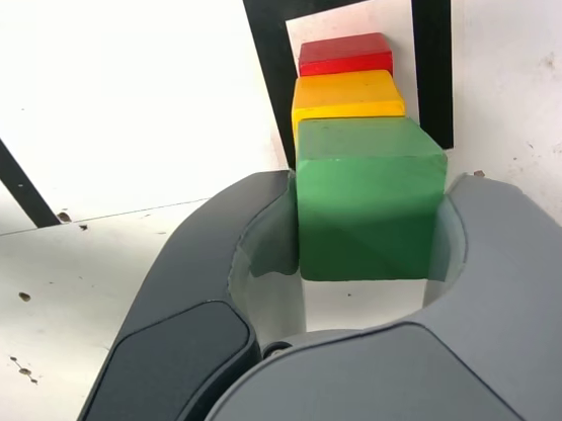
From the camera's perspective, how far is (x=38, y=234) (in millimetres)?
289

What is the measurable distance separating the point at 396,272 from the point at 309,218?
0.029m

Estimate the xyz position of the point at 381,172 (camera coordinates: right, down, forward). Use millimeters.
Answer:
(25, -9, 97)

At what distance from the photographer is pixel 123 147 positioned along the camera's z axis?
243mm

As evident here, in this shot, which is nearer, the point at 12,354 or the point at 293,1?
the point at 293,1

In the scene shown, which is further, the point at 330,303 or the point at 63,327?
the point at 63,327

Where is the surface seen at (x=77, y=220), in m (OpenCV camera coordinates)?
(-0.142, 0.007, 0.278)

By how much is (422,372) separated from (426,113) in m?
0.189

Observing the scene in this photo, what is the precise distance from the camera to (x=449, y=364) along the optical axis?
56mm

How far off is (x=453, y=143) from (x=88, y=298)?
296mm

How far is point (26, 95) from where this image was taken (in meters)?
0.229

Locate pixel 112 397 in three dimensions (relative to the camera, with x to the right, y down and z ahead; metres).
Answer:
(-0.026, 0.029, 0.062)

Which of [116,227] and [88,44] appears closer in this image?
[88,44]

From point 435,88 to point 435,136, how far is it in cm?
2.8

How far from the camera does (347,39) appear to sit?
0.630ft

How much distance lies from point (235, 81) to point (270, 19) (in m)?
0.037

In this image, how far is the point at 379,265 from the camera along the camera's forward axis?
0.354 ft

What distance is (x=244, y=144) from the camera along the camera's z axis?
0.236 metres

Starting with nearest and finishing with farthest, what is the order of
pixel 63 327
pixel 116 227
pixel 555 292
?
pixel 555 292
pixel 116 227
pixel 63 327

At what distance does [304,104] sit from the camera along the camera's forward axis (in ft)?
0.468

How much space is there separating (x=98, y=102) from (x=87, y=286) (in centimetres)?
15.9

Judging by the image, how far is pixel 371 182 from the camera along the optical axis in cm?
9.8

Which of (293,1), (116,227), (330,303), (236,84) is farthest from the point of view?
(330,303)
